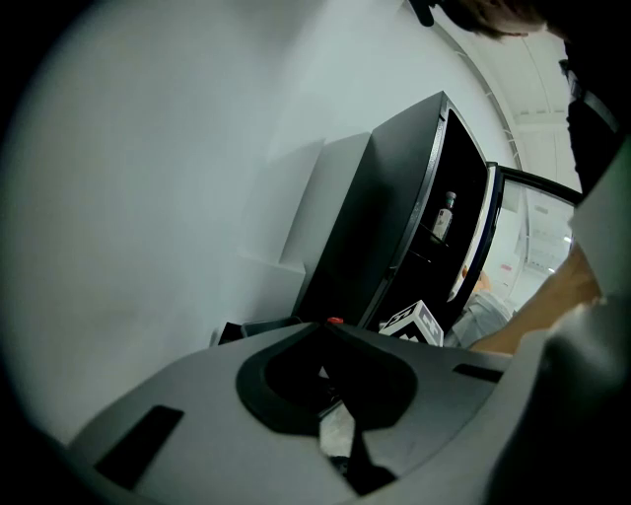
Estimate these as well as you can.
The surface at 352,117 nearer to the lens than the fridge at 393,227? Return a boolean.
false
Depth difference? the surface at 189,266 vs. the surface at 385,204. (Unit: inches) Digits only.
3.2
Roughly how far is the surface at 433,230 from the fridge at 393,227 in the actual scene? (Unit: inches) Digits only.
10.7
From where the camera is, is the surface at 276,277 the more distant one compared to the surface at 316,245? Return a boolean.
false
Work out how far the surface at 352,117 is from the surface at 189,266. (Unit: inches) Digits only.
33.9
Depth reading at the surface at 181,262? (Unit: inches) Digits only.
16.6
